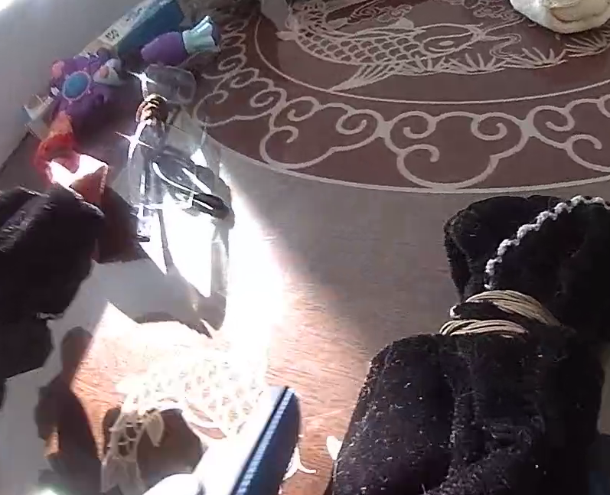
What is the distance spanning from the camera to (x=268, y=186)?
19.2cm

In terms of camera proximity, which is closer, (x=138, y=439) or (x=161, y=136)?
(x=138, y=439)

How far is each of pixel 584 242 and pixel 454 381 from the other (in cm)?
4.2

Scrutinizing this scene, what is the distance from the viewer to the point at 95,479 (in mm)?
144

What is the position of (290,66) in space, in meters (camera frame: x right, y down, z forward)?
(-0.011, -0.098, 0.243)

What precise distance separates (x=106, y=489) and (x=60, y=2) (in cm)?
36.2

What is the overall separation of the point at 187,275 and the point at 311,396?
0.238ft

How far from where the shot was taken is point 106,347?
0.575 feet

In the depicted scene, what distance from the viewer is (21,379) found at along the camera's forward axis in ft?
0.603

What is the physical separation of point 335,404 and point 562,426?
0.244 ft

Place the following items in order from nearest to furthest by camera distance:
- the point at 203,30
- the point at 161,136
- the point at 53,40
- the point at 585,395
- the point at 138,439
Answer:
the point at 585,395, the point at 138,439, the point at 161,136, the point at 203,30, the point at 53,40

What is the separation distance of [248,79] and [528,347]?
216 mm

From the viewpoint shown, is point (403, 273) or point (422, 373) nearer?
point (422, 373)

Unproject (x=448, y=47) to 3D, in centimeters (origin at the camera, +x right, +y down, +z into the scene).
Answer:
(6.7, -10.2, 21.3)

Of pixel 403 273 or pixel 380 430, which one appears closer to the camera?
pixel 380 430

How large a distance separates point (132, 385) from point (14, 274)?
5.9 centimetres

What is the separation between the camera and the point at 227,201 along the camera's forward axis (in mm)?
196

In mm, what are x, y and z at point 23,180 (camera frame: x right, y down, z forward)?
(-201, -48, 286)

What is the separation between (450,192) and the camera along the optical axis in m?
0.161

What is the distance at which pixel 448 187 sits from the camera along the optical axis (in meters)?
0.162

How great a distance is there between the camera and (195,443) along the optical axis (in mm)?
140

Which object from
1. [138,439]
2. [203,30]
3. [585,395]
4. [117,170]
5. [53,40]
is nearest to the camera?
[585,395]

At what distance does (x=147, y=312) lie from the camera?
177 millimetres
